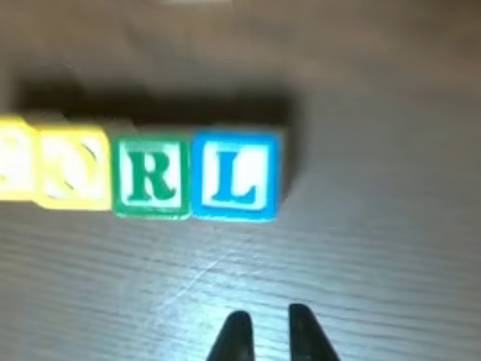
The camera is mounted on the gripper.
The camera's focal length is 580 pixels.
Width of the green-lettered block at [149, 156] please.
[a] 2.9 centimetres
[b] 1.8 centimetres
=> [a] 2.9 centimetres
Where along the depth axis is the yellow block at [74, 154], counting from the camera?
[a] 22.1 centimetres
[b] 10.7 centimetres
[c] 45.6 centimetres
=> [a] 22.1 centimetres
